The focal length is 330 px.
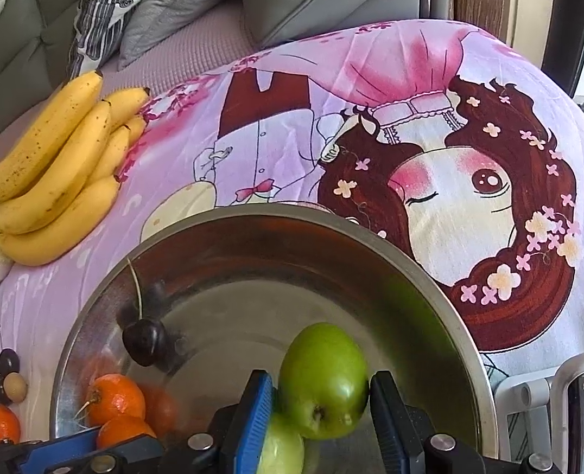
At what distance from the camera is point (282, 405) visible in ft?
0.38

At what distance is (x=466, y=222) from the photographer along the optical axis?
161mm

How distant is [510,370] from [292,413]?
0.338ft

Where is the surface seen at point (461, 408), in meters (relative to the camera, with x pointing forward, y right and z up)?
(0.103, 0.065, -0.064)

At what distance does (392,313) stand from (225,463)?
10.0 cm

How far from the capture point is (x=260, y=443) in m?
0.09

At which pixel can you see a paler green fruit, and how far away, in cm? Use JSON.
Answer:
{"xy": [278, 462], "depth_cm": 10.6}

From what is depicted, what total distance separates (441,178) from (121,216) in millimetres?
245

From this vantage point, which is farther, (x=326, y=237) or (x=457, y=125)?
(x=457, y=125)

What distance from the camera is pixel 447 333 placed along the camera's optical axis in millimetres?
115

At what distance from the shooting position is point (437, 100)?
21.8cm

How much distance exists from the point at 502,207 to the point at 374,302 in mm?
93

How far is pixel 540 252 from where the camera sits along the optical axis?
0.14 metres

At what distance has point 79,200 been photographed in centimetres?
26.1

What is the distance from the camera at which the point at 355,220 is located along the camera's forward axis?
0.592 feet

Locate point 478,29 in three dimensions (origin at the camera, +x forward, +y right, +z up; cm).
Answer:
(29.1, 20.6, 25.6)

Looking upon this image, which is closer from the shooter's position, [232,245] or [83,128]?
[232,245]

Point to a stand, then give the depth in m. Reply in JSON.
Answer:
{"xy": [539, 395], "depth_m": 0.098}

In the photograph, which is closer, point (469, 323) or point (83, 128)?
point (469, 323)
